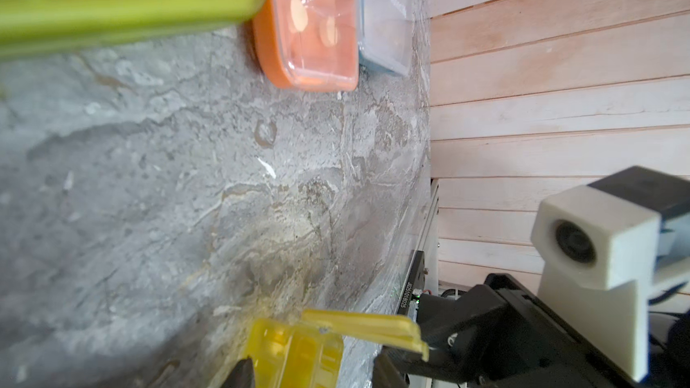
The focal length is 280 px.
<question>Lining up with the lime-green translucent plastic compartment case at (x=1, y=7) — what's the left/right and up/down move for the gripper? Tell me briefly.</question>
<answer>Translate 0.041m left and 0.094m up.</answer>
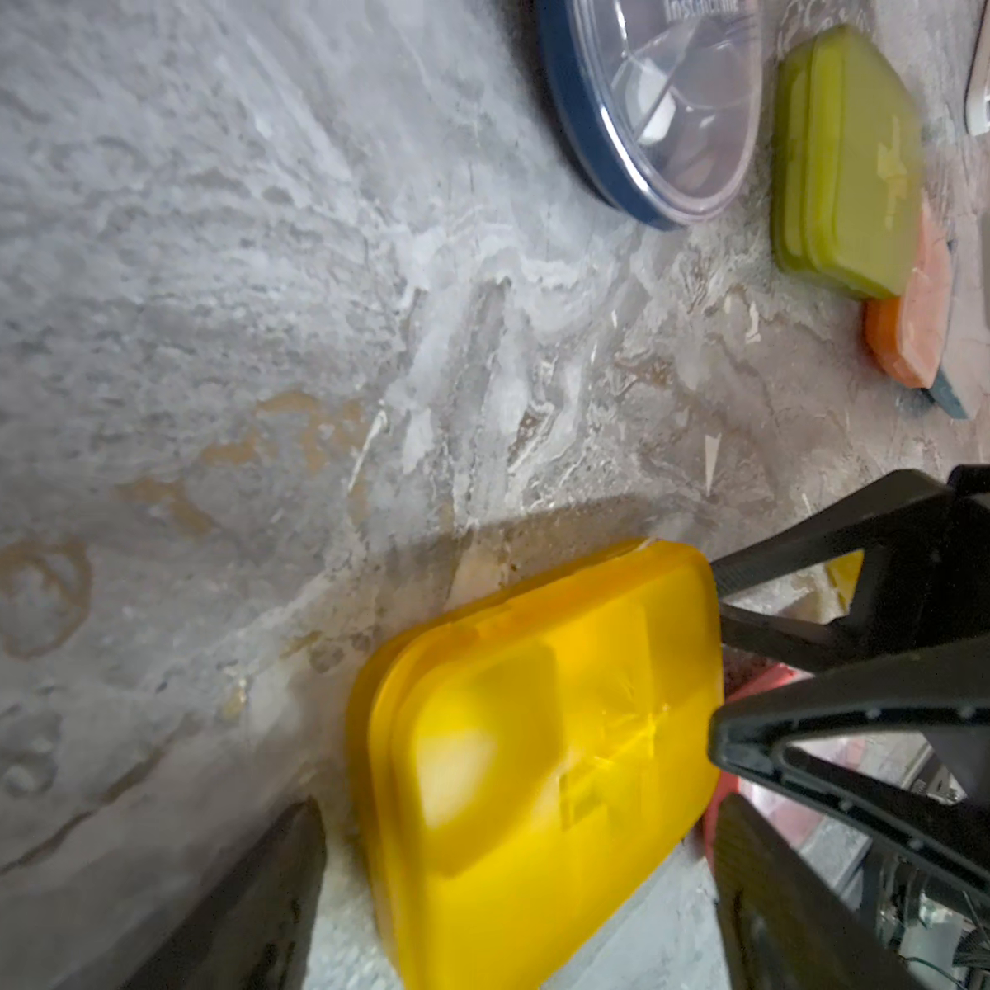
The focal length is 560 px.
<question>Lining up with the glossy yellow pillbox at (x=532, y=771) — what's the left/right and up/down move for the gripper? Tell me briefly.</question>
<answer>Translate 0.003m right and 0.004m up.</answer>
